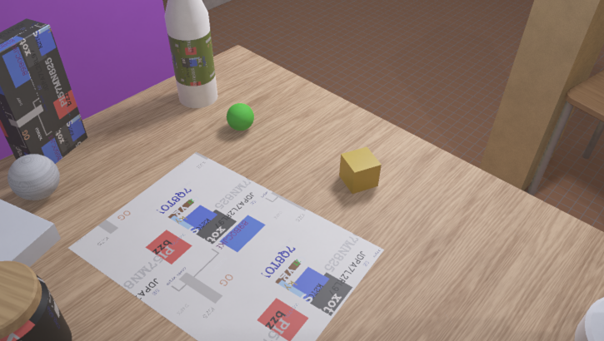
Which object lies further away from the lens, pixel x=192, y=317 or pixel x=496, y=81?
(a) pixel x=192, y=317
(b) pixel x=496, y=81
(b) pixel x=496, y=81
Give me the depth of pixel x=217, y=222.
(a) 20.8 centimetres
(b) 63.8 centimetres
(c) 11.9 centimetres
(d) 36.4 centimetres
(b) 63.8 centimetres
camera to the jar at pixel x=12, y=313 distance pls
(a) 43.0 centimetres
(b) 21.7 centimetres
(a) 43.0 centimetres
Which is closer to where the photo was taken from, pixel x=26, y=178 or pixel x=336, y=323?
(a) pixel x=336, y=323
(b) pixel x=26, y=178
(a) pixel x=336, y=323
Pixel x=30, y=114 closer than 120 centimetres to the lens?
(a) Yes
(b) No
(a) Yes
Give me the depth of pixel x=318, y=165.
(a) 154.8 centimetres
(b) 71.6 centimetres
(b) 71.6 centimetres
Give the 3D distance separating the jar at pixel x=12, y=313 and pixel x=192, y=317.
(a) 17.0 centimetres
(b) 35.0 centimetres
(a) 17.0 centimetres
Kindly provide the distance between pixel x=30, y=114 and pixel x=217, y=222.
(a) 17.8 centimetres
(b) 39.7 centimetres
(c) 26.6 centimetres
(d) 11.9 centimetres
(c) 26.6 centimetres
